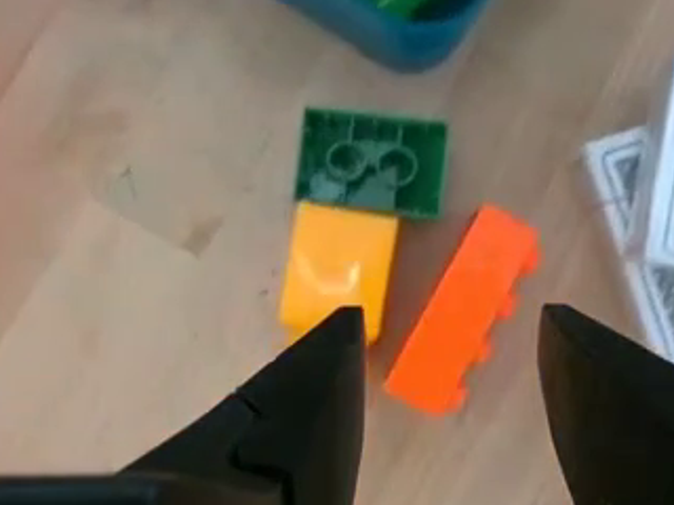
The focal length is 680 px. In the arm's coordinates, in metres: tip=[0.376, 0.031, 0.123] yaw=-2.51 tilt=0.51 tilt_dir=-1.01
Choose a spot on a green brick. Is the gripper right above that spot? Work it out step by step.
Green brick: pixel (373, 156)
Where the gripper would land: (400, 323)
Gap right in the image ≈ -0.010 m
Gap up in the image ≈ 0.053 m
Image right, in the arm's axes = (cos(yaw), sin(yaw)) = (cos(-2.51), sin(-2.51)) = (-0.807, -0.590)
Image up, in the arm's axes = (-sin(yaw), cos(yaw)) = (0.590, -0.807)
Move = gap right · image right + gap up · image up = -0.010 · (-0.807, -0.590) + 0.053 · (0.590, -0.807) = (0.039, -0.037) m
New position = tip + move = (0.376, 0.031) + (0.039, -0.037) = (0.415, -0.006) m
Distance to move = √(0.039² + (-0.037)²) = 0.054 m
Lined up (within 0.02 m)? 0.054 ≥ 0.02, so no
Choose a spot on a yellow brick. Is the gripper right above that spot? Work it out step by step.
Yellow brick: pixel (342, 251)
Where the gripper would land: (400, 323)
Gap right in the image ≈ -0.019 m
Gap up in the image ≈ 0.021 m
Image right, in the arm's axes = (cos(yaw), sin(yaw)) = (cos(-2.51), sin(-2.51)) = (-0.807, -0.590)
Image up, in the arm's axes = (-sin(yaw), cos(yaw)) = (0.590, -0.807)
Move = gap right · image right + gap up · image up = -0.019 · (-0.807, -0.590) + 0.021 · (0.590, -0.807) = (0.028, -0.006) m
New position = tip + move = (0.376, 0.031) + (0.028, -0.006) = (0.404, 0.025) m
Distance to move = √(0.028² + (-0.006)²) = 0.029 m
Lined up (within 0.02 m)? 0.029 ≥ 0.02, so no
